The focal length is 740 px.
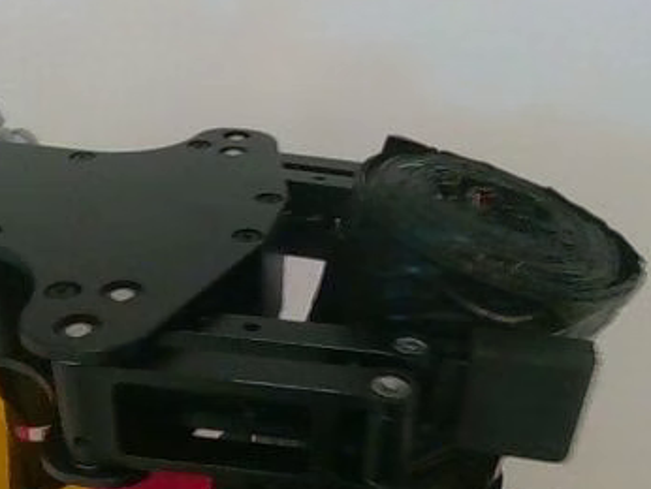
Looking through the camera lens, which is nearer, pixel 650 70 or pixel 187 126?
pixel 650 70

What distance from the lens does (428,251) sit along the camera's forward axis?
10.8cm

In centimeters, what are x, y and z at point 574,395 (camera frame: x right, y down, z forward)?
(3.8, 2.3, 11.1)

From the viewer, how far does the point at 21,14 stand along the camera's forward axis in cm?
49.3

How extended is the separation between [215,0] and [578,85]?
196 millimetres

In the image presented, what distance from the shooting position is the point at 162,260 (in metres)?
0.12

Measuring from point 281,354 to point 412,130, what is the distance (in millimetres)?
222

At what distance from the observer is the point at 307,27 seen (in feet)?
1.14

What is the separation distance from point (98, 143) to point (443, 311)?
40.1 centimetres

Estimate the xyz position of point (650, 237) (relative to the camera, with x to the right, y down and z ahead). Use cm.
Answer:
(11.6, -0.2, 26.4)

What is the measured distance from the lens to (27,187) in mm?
136

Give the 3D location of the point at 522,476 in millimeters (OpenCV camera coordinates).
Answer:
(88, 104, 324)

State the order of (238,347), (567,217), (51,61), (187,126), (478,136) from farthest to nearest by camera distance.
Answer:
(51,61), (187,126), (478,136), (567,217), (238,347)

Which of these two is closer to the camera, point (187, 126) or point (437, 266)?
point (437, 266)

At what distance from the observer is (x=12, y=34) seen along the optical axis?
50.7 centimetres

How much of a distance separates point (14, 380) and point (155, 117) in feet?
0.56

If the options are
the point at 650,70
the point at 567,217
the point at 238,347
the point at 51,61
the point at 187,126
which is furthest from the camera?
the point at 51,61

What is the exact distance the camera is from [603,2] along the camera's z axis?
0.26m

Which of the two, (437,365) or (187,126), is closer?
(437,365)

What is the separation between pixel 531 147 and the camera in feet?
0.95

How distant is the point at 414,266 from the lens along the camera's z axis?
110 mm

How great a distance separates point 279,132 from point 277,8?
0.06 meters

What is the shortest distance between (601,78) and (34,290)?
0.22m
